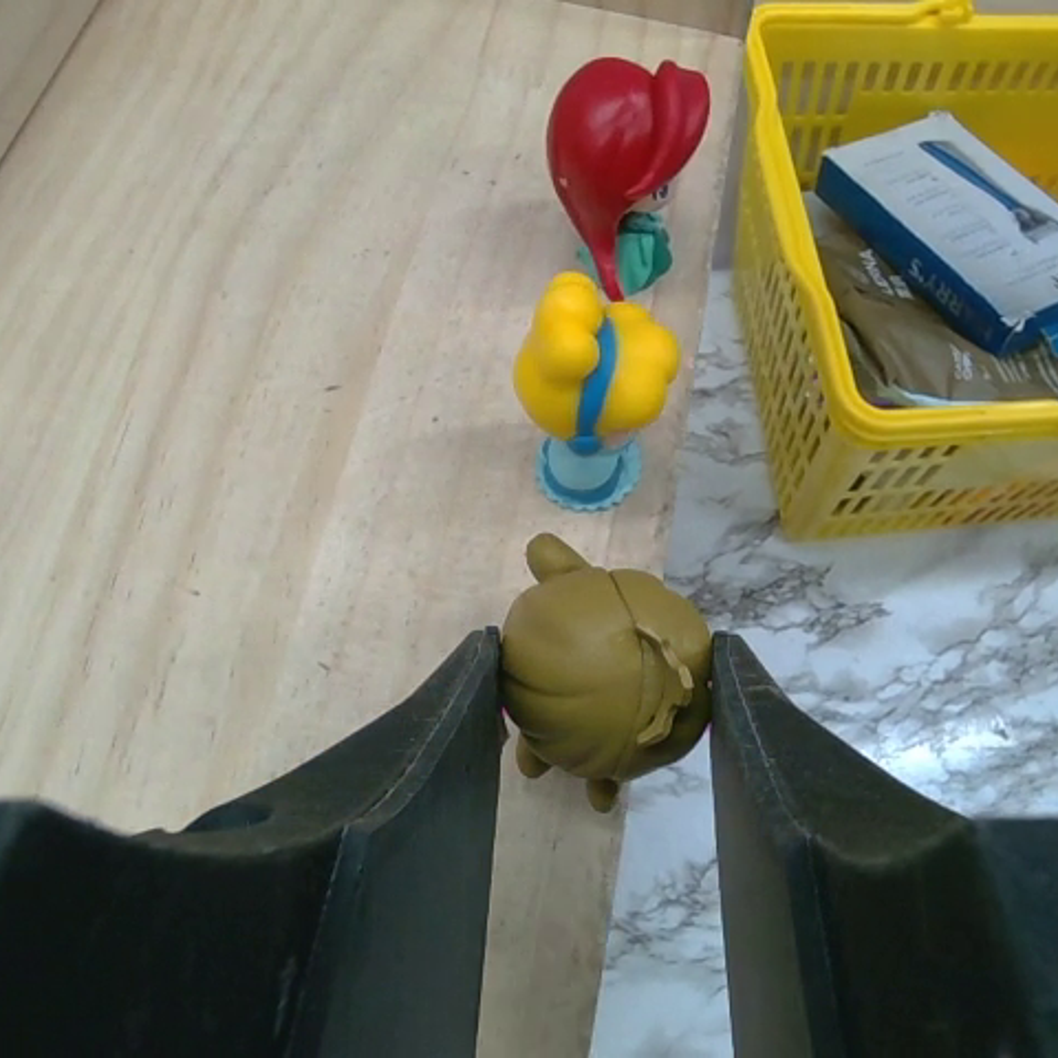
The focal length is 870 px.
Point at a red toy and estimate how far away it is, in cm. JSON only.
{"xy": [629, 122], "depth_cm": 18.5}
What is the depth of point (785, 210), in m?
0.492
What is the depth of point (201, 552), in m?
0.186
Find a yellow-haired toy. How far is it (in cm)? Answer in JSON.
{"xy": [594, 369], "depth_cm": 16.0}
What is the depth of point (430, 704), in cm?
10.7
